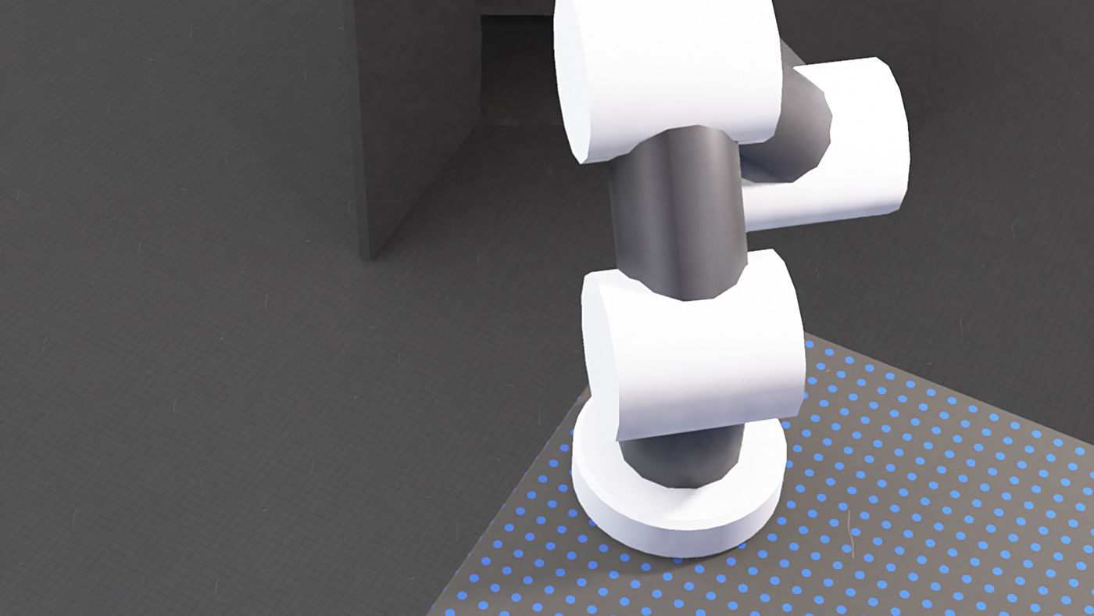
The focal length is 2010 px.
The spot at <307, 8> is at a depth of 269.2 centimetres.
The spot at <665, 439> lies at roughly 114.7 centimetres from the camera.
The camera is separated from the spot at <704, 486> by 117.8 centimetres.
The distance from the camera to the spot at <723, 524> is 116.4 centimetres.
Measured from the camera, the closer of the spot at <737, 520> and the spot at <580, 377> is the spot at <737, 520>.
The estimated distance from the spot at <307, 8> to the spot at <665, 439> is 166.3 centimetres.
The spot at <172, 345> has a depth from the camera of 227.2 centimetres.
